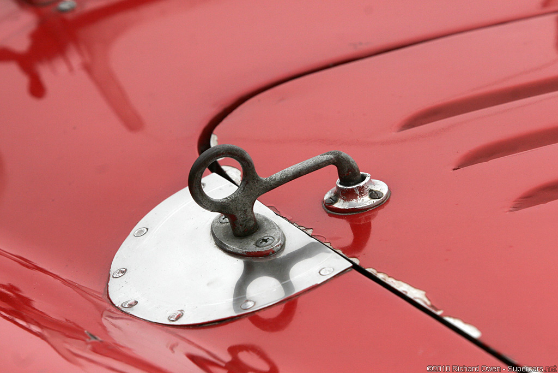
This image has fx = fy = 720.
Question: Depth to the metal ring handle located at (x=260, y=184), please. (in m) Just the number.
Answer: 0.410

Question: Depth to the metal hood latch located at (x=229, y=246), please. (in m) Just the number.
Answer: 0.419

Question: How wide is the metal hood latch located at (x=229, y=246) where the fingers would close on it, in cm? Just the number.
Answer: 9.1

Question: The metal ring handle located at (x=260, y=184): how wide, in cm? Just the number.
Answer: 4.5

